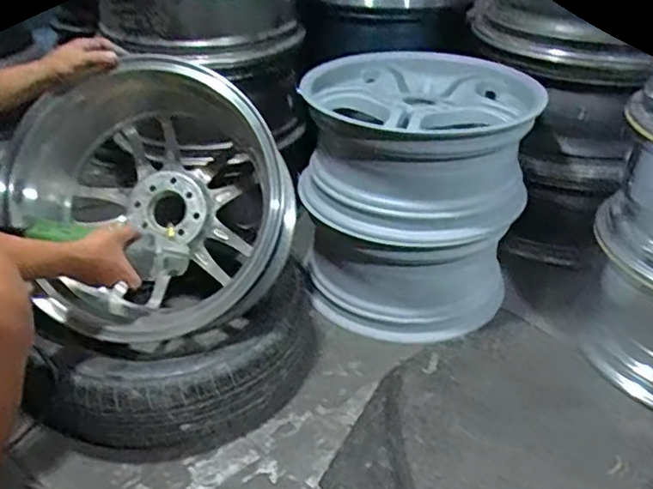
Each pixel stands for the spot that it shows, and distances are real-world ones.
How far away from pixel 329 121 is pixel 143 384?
553 millimetres

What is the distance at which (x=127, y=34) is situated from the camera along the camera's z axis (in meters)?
1.314

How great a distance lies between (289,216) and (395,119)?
0.264 metres

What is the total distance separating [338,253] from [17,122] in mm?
614

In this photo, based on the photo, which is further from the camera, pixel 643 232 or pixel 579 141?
pixel 579 141

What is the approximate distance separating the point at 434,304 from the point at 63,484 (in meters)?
0.733

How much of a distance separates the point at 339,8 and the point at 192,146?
53.1cm

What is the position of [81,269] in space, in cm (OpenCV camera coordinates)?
(-37.7, 3.9, 91.7)

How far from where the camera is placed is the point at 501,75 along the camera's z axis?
4.164 feet

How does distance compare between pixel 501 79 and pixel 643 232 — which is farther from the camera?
pixel 501 79

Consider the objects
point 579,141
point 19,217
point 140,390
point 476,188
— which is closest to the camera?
point 140,390

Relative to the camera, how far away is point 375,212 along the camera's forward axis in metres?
1.170

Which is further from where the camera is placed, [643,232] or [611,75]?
[611,75]

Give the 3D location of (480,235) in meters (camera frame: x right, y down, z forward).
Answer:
(0.305, -0.018, 1.181)

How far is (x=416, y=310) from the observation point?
1.227 meters

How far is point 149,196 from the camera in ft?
3.728

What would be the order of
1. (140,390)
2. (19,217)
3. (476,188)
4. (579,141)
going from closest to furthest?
(140,390), (19,217), (476,188), (579,141)

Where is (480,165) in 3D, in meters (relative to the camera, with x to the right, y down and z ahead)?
(0.290, -0.150, 1.125)

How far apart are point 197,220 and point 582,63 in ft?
2.908

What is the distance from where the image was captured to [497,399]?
1060 mm

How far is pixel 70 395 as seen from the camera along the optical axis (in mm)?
923

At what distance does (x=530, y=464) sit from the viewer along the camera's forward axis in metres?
0.938

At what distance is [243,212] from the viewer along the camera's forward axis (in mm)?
1201
